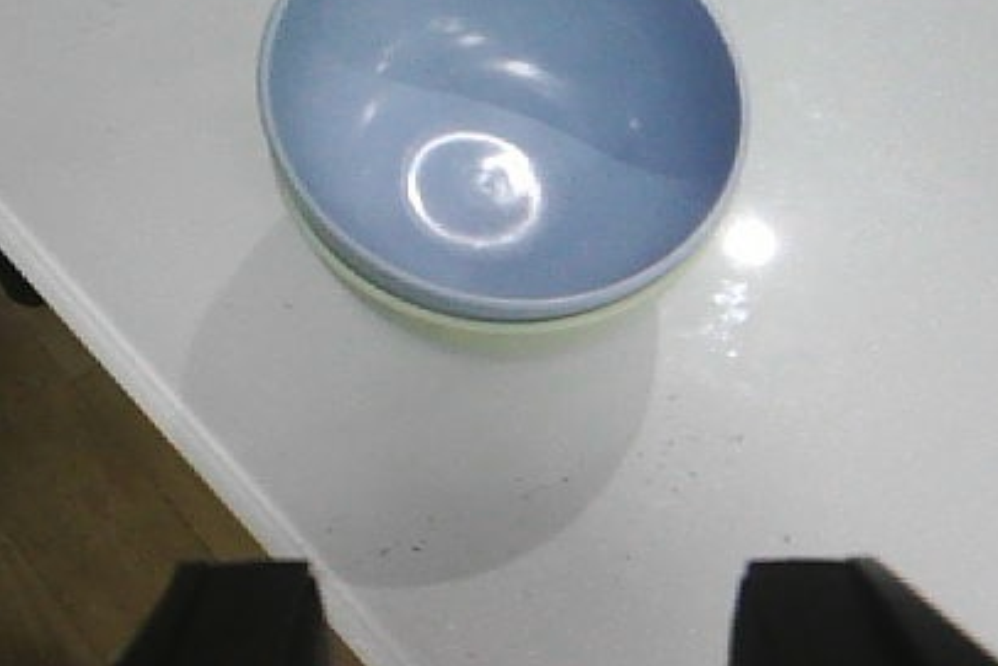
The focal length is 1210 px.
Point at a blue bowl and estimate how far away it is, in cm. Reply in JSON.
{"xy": [500, 97], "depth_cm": 38.8}
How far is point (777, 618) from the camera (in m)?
0.10
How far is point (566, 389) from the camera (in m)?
0.37
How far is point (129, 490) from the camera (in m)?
1.14
